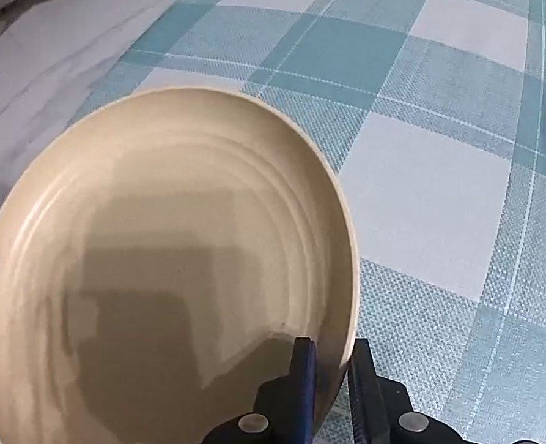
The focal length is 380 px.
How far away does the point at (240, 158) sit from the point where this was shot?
Somewhere near 16.5 cm.

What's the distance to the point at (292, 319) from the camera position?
13.7 cm.

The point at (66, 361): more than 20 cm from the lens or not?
Nope

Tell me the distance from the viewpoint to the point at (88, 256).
About 17.0 cm.

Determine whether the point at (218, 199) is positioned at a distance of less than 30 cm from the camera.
Yep

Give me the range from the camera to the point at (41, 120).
It's 38.5 cm away.

